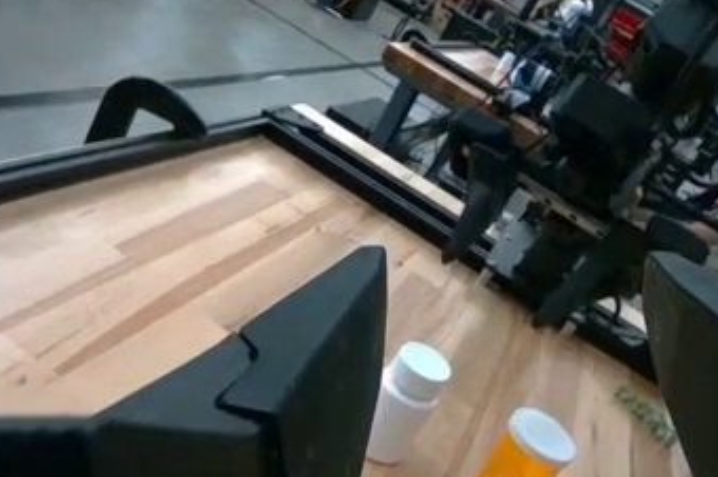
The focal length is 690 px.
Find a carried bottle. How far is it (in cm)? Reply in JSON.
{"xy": [419, 372], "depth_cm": 42.6}
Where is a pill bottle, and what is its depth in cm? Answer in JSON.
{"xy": [535, 448], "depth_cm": 41.8}
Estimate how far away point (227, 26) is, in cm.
463.6
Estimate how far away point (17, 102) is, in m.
2.521
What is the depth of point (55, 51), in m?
3.039
